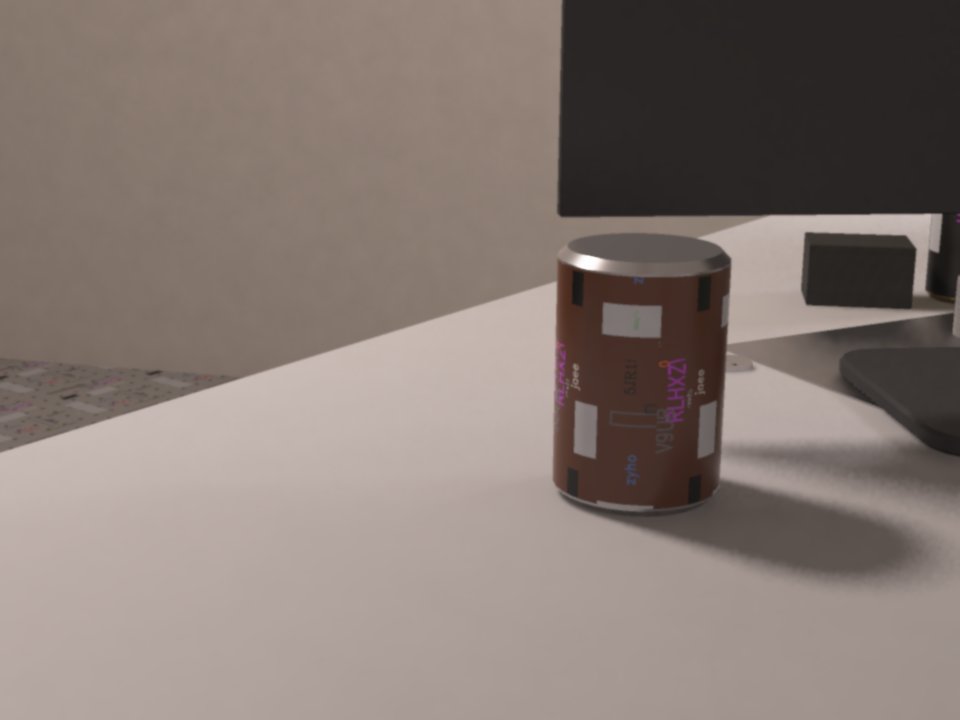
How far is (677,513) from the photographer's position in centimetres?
64.4

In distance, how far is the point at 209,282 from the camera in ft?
12.646

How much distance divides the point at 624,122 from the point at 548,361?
189mm

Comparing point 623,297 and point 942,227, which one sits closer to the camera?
point 623,297

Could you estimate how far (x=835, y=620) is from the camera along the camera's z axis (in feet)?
1.786

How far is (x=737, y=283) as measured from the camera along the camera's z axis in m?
1.086

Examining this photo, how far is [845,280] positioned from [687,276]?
43.2 centimetres

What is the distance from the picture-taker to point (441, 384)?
0.831 metres

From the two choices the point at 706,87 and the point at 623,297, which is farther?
the point at 706,87

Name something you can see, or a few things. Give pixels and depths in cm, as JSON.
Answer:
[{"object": "can", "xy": [640, 372], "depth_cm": 62.0}]

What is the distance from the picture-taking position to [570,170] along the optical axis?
2.415 feet

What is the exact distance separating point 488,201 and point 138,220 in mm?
922

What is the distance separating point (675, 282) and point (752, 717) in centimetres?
19.8

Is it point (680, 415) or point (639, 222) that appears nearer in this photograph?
point (680, 415)

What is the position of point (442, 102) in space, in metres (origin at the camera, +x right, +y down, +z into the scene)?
(-0.089, -0.613, 3.592)

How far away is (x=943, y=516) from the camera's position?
64.5 cm

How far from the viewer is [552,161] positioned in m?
3.567

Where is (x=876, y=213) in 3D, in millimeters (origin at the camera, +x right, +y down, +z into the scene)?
(199, -74, 758)
